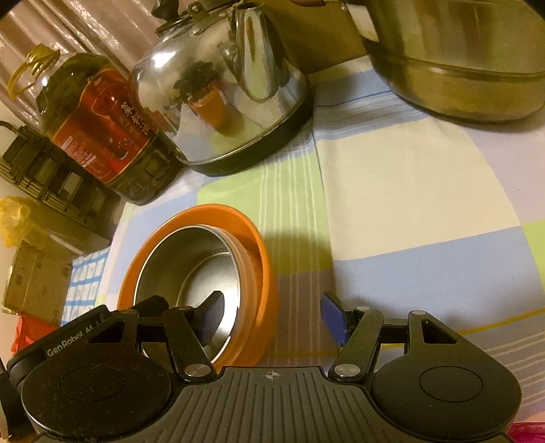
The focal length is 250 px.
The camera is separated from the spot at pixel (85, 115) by 25.8 cm.
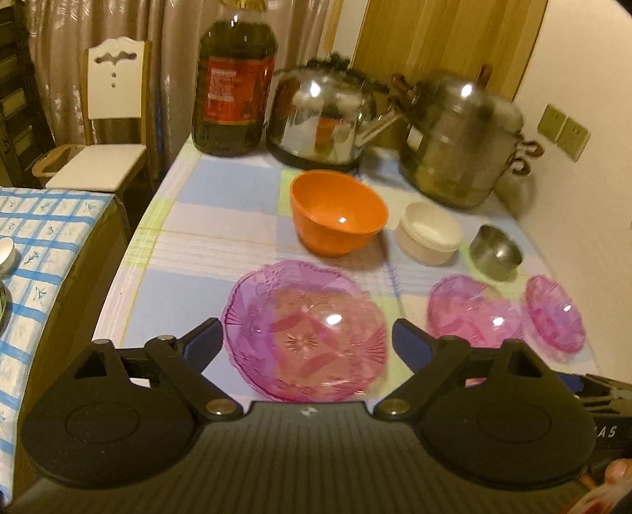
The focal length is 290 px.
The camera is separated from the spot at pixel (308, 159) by 57.9 cm.
